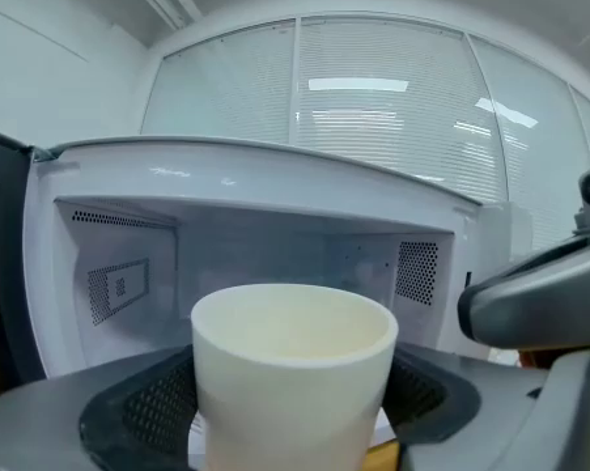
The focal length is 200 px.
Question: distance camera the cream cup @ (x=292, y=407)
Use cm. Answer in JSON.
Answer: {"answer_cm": 4.1}

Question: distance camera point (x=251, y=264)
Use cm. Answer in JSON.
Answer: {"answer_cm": 37.4}

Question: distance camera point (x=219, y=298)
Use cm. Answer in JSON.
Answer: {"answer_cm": 7.8}

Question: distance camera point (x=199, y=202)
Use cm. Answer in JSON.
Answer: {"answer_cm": 9.4}

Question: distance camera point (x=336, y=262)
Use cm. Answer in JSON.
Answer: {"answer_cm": 33.9}

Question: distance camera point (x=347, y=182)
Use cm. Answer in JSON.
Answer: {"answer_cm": 11.1}

